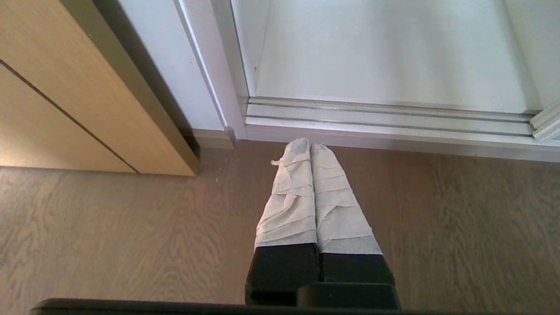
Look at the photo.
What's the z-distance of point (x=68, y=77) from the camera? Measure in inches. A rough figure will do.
16 in
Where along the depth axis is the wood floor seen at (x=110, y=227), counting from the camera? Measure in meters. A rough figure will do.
0.69 m
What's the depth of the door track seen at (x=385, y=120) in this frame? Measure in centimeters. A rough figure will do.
74 cm
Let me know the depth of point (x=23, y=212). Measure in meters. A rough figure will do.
0.72 m
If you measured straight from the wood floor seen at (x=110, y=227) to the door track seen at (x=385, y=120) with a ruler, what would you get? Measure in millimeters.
742 mm
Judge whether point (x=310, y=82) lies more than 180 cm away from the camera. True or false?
false
